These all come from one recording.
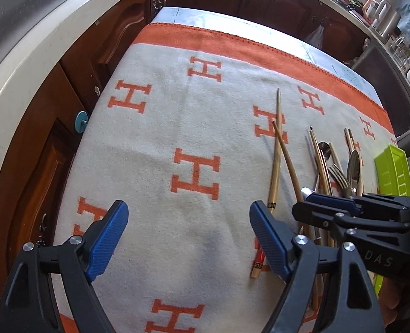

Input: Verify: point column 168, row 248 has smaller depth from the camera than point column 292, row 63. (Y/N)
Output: Y
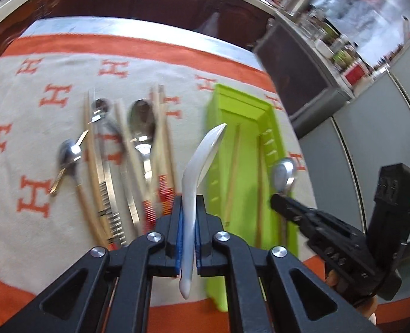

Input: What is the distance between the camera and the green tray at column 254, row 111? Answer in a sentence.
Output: The depth of the green tray at column 254, row 111 is 316 millimeters.
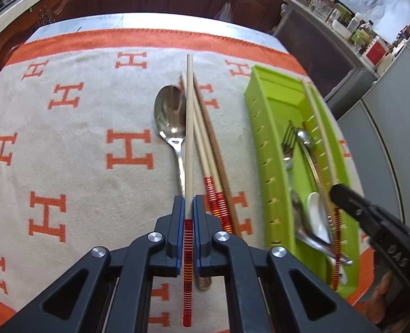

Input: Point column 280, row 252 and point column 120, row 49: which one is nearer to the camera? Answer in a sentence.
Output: In this photo, of point column 280, row 252 and point column 120, row 49, the one closer to the camera is point column 280, row 252.
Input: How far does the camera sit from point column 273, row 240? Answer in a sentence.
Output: Point column 273, row 240 is at a depth of 156 millimeters.
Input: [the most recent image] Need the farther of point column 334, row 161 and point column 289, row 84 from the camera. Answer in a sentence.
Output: Between point column 334, row 161 and point column 289, row 84, the greater distance from the camera belongs to point column 289, row 84.
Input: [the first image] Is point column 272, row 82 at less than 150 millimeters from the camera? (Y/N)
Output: N
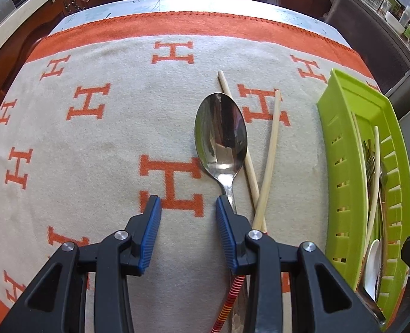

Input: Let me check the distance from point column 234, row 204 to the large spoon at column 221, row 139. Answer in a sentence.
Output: The Euclidean distance from point column 234, row 204 to the large spoon at column 221, row 139 measures 48 millimeters.
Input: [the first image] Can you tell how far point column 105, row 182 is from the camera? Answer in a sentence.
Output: From where the picture was taken, point column 105, row 182 is about 159 millimeters away.
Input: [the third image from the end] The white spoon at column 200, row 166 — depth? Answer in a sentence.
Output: Seen from the camera, the white spoon at column 200, row 166 lies at a depth of 117 millimeters.
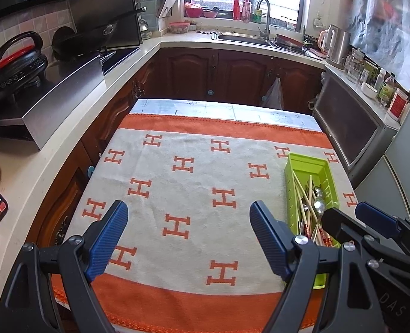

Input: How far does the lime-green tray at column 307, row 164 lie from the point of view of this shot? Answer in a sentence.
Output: Relative to the camera, the lime-green tray at column 307, row 164 sits at a depth of 410 millimeters.
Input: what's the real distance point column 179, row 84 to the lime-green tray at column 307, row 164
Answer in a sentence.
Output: From point column 179, row 84 to the lime-green tray at column 307, row 164 it is 955 millimeters.
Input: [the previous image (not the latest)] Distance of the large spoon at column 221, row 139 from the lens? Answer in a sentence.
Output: The picture puts the large spoon at column 221, row 139 at a depth of 130 millimeters.
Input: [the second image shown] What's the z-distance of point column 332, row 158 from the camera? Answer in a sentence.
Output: Point column 332, row 158 is at a depth of 600 millimeters.
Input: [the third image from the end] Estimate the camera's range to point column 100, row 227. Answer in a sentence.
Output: Point column 100, row 227 sits 135 millimeters from the camera.
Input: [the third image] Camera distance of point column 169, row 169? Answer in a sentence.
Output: Point column 169, row 169 appears at a camera distance of 174 millimeters.
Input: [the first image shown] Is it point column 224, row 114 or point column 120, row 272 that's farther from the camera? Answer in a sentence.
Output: For point column 224, row 114 versus point column 120, row 272, the deeper object is point column 224, row 114.
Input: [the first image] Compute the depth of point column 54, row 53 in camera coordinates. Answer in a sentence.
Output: The z-distance from the camera to point column 54, row 53 is 114 millimeters.
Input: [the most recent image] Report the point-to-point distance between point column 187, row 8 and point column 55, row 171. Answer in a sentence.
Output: From point column 187, row 8 to point column 55, row 171 it is 1528 millimeters.
